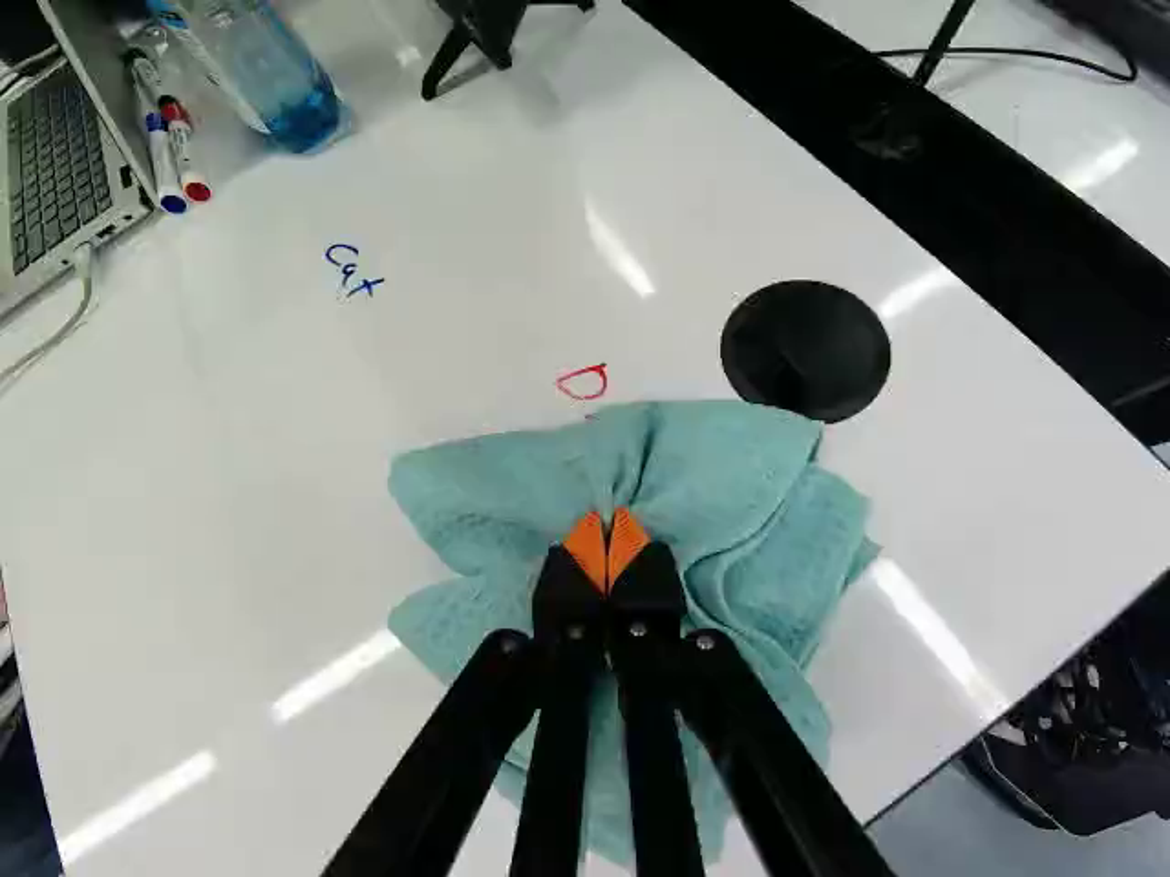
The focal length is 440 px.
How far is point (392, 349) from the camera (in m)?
0.28
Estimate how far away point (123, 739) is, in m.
0.22
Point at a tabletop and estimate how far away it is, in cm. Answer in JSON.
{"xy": [220, 547], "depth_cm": 25.1}
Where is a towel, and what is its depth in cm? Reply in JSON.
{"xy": [732, 492], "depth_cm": 20.1}
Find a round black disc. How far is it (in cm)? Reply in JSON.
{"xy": [805, 348], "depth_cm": 23.8}
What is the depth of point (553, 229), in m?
0.29
